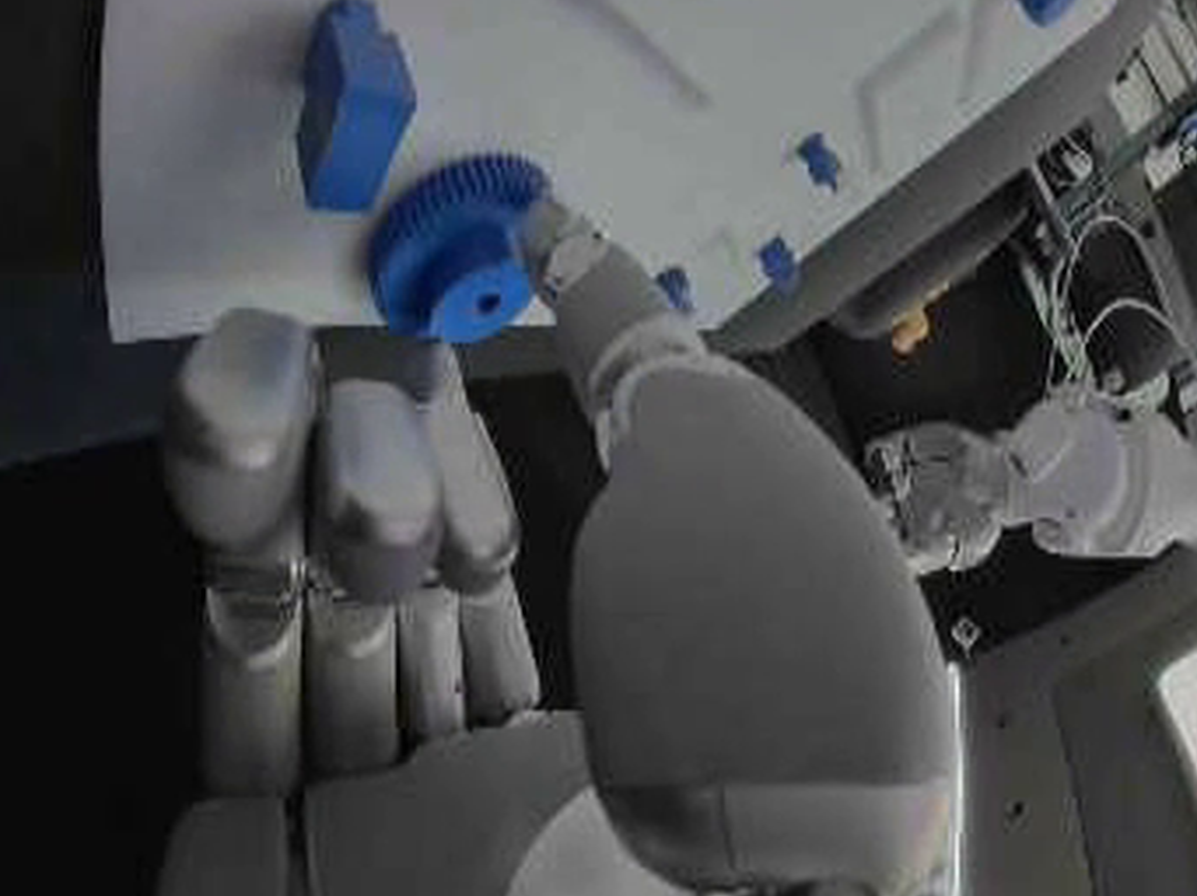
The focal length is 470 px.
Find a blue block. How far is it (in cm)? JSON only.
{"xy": [355, 99], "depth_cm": 5.7}
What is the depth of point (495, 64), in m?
0.09
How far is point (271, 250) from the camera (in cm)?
10.5
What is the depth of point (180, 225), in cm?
8.2
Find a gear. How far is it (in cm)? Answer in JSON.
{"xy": [456, 250], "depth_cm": 11.8}
